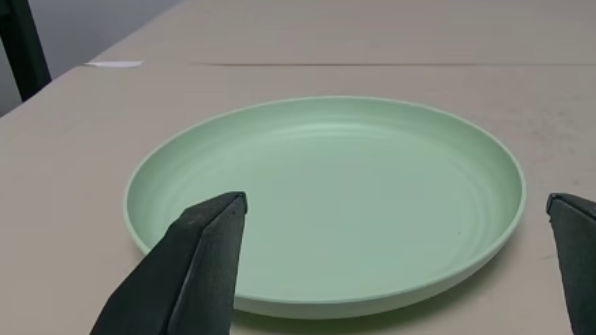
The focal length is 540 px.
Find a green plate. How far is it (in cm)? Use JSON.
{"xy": [382, 201], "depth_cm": 28.2}
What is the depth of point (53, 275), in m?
0.241
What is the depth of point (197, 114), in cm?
40.6
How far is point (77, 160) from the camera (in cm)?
34.3
